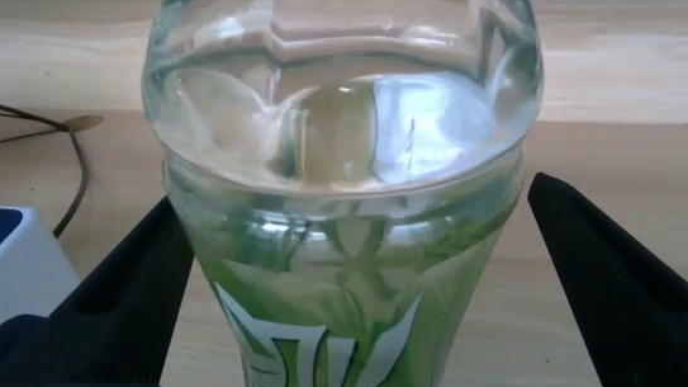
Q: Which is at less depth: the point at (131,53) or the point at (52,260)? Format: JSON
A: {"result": "point at (52,260)"}
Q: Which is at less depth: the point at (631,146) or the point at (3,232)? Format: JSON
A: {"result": "point at (3,232)"}
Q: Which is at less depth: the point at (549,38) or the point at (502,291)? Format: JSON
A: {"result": "point at (502,291)"}
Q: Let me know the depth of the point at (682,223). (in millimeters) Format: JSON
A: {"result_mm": 278}
